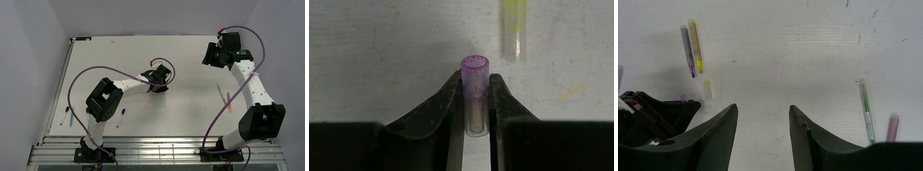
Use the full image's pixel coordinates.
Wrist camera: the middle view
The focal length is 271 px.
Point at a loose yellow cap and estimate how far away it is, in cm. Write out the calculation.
Pixel: (513, 27)
Edges: (500, 27), (525, 27)
Size in the image = 525 - 500 = 25 px
True size ≈ 1.5 cm
Distance = focal length * true size / size in the image = 271 * 1.5 / 25 = 16.3 cm
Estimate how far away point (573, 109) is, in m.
0.196
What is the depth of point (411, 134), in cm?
6.7
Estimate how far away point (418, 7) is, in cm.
14.2
